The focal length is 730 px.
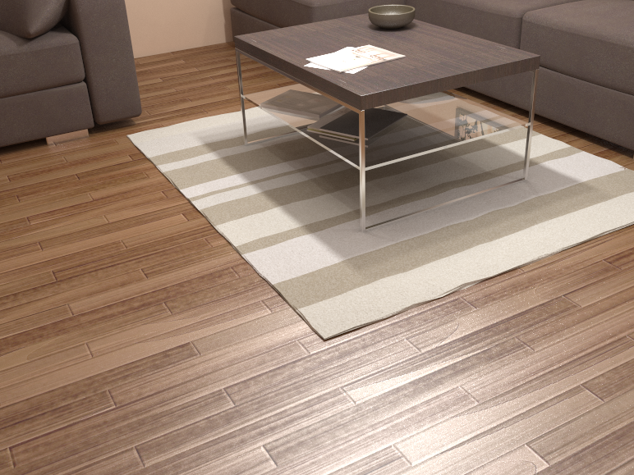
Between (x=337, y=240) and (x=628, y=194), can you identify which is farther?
(x=628, y=194)

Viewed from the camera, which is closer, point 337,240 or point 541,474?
point 541,474

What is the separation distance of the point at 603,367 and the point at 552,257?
62 centimetres

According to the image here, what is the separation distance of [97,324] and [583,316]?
1.56 meters

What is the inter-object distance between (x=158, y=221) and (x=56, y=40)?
50.2 inches

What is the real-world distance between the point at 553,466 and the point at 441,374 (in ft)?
1.36

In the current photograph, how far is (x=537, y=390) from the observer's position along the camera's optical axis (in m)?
2.03

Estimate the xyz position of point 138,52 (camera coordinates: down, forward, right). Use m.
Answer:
(-1.35, 5.28, -1.31)

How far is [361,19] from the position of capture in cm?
362

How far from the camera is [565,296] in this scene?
2420 mm

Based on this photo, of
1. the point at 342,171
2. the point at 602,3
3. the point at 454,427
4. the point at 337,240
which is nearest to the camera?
the point at 454,427

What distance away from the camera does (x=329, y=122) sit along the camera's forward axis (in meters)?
3.11

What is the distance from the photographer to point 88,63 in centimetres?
372

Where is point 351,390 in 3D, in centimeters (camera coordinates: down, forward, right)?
(43, 206, 10)

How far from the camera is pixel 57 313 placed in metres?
2.44

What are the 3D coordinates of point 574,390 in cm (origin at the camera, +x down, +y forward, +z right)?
(42, 202, 71)

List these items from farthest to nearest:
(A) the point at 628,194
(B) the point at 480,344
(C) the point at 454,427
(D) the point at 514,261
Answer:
(A) the point at 628,194 > (D) the point at 514,261 > (B) the point at 480,344 > (C) the point at 454,427

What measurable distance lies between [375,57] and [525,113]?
1311mm

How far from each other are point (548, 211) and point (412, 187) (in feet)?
1.89

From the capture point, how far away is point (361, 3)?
434 centimetres

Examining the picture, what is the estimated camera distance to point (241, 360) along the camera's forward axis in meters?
2.19

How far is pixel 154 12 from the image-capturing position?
5.22 meters
